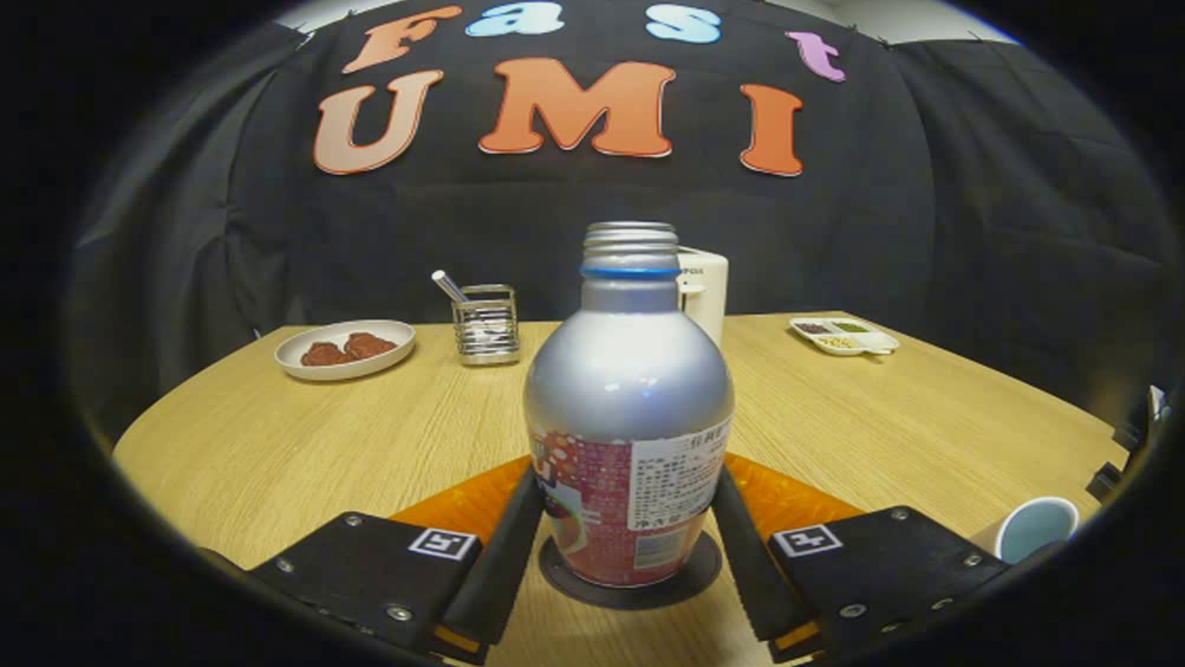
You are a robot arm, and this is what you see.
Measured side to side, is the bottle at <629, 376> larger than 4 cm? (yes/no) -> Yes
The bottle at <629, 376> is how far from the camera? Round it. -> 0.10 m
